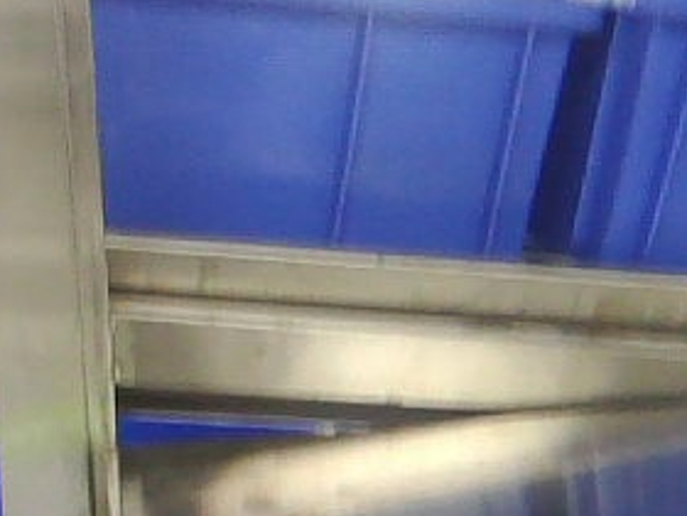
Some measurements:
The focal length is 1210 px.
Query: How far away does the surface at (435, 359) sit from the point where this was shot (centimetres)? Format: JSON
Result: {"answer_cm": 66.7}
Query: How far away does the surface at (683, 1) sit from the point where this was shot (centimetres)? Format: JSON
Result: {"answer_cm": 72.4}
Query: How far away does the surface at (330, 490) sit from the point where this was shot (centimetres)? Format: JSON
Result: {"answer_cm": 57.7}
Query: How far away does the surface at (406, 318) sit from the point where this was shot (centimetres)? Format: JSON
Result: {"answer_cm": 68.3}
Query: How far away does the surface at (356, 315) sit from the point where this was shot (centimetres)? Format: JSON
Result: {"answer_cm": 67.2}
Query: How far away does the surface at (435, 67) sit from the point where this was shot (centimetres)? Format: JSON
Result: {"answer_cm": 75.1}
